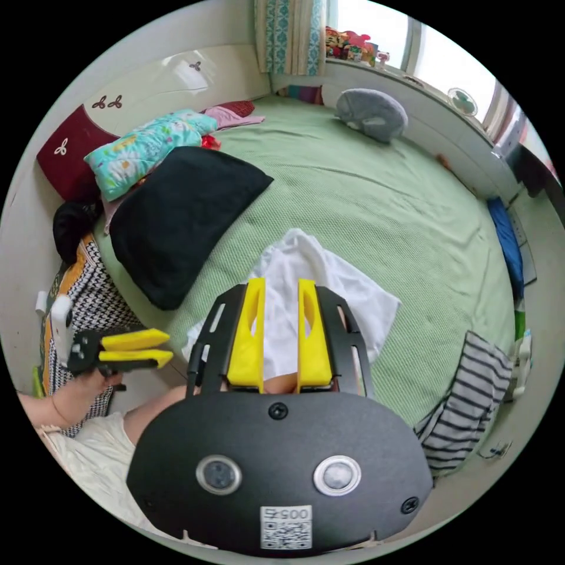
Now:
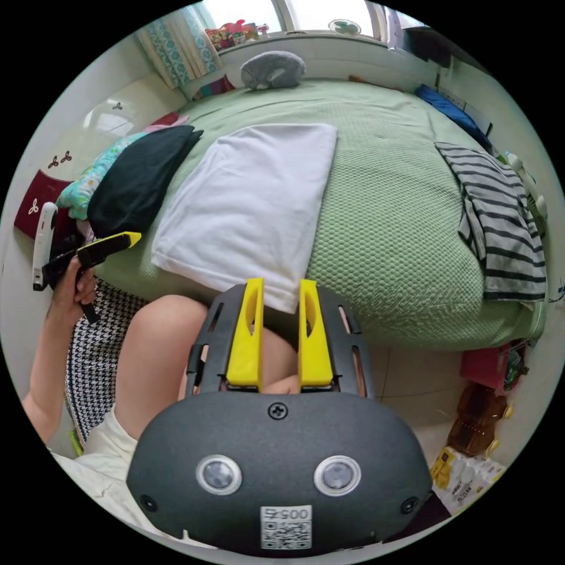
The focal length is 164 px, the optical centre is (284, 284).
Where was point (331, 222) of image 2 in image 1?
hidden
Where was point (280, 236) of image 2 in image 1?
hidden
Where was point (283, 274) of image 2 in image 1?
hidden
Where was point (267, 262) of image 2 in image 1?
hidden
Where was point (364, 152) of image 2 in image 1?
[403, 346]
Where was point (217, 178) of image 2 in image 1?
[270, 304]
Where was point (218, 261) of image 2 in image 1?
hidden
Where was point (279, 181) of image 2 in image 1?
hidden
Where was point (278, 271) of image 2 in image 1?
hidden
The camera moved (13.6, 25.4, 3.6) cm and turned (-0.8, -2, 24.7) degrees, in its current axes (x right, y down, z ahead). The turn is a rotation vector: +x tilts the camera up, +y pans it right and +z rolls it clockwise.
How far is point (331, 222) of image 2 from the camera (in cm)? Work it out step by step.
In image 1: hidden, so can't triangulate
Depth ≈ 20.3 cm
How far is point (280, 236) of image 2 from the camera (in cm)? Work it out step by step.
In image 1: hidden, so can't triangulate
Depth ≈ 20.7 cm
